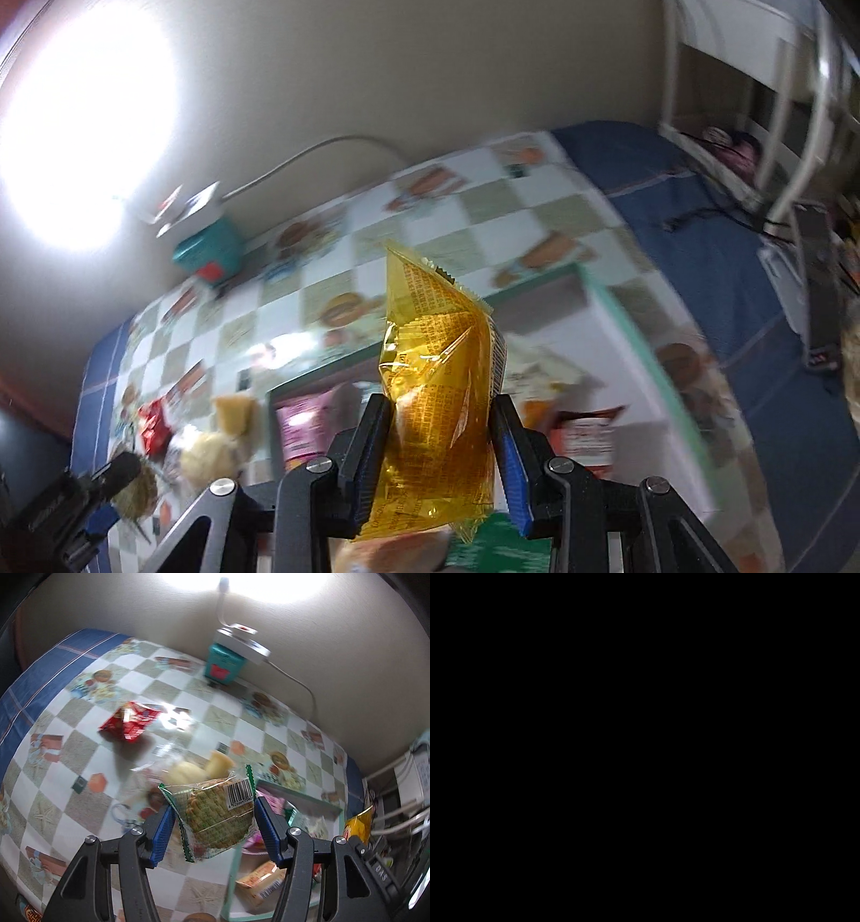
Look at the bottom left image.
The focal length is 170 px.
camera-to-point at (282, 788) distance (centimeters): 26.9
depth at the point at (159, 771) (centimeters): 22.3
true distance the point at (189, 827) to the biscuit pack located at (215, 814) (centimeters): 1.9
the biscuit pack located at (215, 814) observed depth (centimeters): 10.6
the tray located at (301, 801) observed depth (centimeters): 29.6
